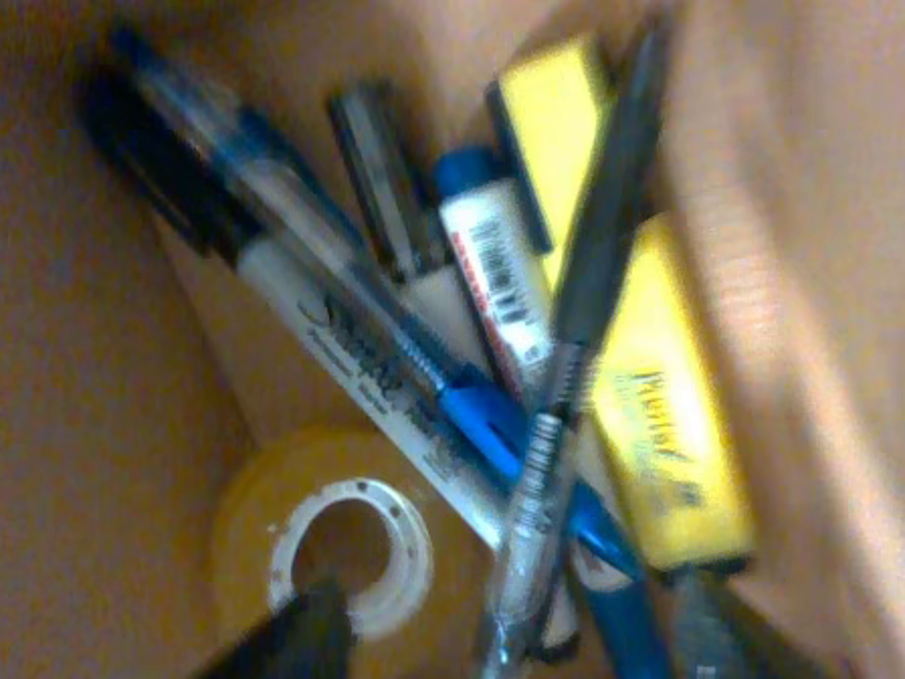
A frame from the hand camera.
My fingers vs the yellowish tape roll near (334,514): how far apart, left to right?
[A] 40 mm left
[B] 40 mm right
A

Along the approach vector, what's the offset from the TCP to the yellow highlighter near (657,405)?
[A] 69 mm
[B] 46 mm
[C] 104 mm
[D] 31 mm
B

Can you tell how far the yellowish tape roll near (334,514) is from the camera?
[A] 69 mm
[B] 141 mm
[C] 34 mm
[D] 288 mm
B

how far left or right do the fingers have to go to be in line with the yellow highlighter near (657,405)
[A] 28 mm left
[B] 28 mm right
B

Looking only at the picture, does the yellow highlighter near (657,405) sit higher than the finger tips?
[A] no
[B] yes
B

